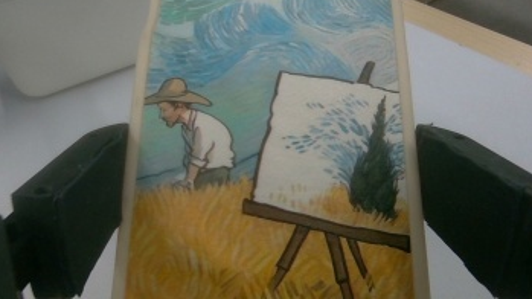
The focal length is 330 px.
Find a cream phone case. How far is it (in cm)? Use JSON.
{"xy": [273, 203], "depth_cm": 7.3}
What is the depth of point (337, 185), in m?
0.07
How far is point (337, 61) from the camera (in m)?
0.08
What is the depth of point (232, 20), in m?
0.08
